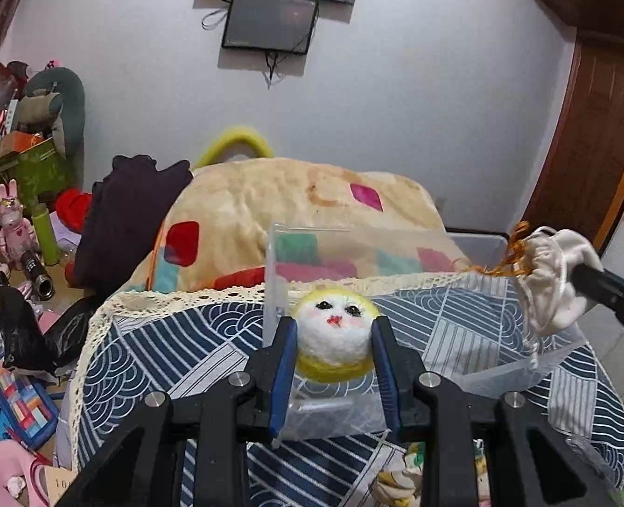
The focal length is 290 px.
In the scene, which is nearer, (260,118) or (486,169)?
(260,118)

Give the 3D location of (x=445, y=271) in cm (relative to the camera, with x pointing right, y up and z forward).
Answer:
(15.0, -2.1, 29.9)

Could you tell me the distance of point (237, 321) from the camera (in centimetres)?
24.8

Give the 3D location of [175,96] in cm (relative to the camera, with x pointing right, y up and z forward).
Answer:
(-67.2, 74.5, 112.2)

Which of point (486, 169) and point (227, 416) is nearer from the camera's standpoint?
point (227, 416)

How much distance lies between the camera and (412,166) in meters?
1.571

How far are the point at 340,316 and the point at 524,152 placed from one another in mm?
2287

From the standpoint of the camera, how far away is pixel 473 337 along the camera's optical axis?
24.4 cm

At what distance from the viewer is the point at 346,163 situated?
150.0 centimetres

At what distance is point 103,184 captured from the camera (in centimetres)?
57.2

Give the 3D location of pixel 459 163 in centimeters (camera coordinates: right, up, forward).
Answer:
(93.3, 58.3, 159.7)

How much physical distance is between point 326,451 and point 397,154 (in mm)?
1588

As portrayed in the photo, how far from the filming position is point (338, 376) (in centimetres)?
11.8

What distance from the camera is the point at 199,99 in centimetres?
116.0

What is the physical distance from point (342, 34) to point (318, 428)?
1488 mm

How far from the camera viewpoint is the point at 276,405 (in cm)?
7.4

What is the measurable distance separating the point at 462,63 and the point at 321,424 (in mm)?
1797

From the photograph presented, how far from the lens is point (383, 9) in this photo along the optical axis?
1.008m

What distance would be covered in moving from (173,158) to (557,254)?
1537 mm

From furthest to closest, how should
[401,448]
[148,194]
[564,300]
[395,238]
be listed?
[148,194] → [395,238] → [401,448] → [564,300]

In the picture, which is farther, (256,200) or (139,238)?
(256,200)

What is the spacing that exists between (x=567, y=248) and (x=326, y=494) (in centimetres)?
22.4

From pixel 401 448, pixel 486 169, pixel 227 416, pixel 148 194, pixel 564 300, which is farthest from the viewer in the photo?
pixel 486 169
